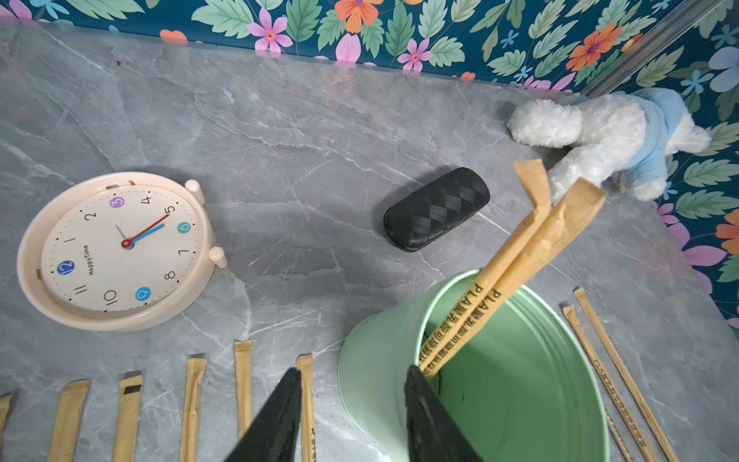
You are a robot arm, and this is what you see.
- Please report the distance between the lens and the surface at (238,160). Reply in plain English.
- About 300 mm from the camera.
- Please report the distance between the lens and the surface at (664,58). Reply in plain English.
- About 507 mm from the camera.
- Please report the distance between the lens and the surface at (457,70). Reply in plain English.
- About 494 mm from the camera.
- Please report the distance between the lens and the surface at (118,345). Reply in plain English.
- About 209 mm from the camera.
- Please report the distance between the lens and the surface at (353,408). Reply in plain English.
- About 209 mm from the camera.
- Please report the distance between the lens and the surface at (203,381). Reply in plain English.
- About 214 mm from the camera.
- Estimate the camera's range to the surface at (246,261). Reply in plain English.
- 259 mm from the camera.
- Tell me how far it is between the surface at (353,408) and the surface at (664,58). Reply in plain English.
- Looks like 813 mm.
